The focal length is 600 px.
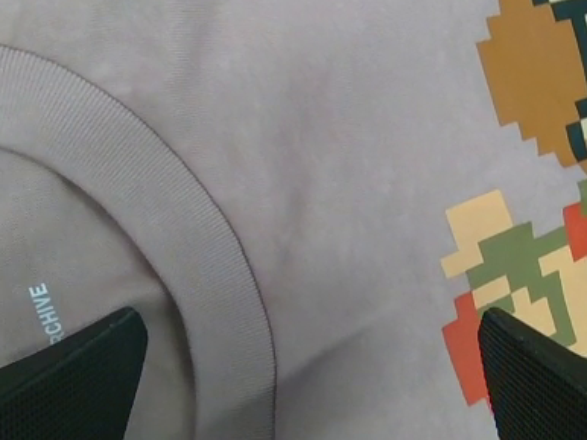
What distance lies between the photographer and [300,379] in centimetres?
16.8

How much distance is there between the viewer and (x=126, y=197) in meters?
0.155

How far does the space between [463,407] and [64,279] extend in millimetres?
124

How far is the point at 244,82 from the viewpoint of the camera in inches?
6.54

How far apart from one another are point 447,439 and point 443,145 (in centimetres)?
9.3

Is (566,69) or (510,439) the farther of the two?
(566,69)

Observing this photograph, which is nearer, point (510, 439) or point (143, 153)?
point (510, 439)

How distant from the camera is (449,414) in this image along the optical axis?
18.3 cm

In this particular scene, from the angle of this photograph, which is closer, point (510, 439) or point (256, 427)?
point (510, 439)

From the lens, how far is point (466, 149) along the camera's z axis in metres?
0.187

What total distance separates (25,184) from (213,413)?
0.075m

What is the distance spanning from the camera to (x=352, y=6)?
17.7 cm

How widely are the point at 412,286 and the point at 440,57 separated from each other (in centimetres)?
7.2

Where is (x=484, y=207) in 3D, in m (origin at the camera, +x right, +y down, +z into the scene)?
(0.061, -0.004, 0.187)

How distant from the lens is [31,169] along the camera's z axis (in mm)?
149

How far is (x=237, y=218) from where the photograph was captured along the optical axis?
6.47 inches

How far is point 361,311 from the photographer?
0.174m

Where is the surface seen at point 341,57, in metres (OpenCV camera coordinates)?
(0.014, -0.047, 0.175)

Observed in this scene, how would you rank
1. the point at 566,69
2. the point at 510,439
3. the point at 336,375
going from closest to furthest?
the point at 510,439 → the point at 336,375 → the point at 566,69

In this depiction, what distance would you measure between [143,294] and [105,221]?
0.021 metres

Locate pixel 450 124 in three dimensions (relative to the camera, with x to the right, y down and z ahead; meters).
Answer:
(0.050, -0.030, 0.186)

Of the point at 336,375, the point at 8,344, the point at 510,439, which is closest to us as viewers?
the point at 510,439

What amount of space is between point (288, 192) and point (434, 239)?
4.9 centimetres
